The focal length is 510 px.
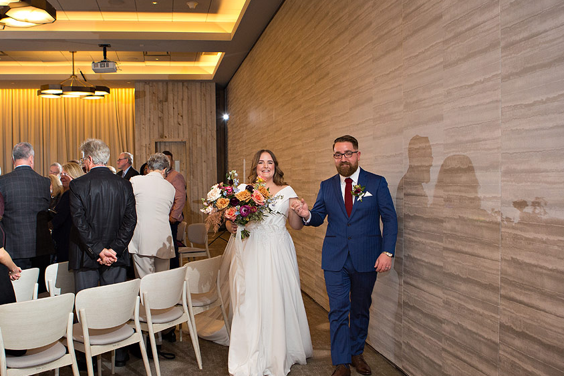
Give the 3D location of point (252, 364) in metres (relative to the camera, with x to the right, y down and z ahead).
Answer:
(-0.22, 1.33, 3.87)

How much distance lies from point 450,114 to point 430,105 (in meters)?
0.29

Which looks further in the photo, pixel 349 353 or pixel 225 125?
pixel 225 125

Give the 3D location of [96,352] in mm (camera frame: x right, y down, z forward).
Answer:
(-1242, 1100, 3369)

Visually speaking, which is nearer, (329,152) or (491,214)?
(491,214)

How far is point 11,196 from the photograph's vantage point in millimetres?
4399

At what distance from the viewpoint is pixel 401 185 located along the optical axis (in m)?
4.08

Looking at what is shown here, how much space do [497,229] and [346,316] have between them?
140 centimetres

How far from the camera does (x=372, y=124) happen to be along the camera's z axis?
15.2ft

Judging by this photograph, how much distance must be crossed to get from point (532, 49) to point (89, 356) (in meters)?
3.16

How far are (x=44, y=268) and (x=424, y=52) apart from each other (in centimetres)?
399

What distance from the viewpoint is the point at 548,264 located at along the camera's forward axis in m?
2.52

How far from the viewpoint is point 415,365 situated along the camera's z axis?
383cm

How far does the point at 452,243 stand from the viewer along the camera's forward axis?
3330mm

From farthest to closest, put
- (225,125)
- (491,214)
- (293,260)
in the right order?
(225,125) > (293,260) > (491,214)

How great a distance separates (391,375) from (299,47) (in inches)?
175

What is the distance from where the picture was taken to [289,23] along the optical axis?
24.2ft

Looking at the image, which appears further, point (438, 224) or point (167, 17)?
point (167, 17)

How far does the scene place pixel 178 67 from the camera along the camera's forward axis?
13758 mm

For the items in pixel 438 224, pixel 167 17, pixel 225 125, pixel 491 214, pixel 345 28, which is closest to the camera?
pixel 491 214

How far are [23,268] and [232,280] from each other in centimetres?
201

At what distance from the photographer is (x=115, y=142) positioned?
15.3 metres

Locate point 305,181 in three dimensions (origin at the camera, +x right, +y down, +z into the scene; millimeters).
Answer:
(291, -87, 6617)
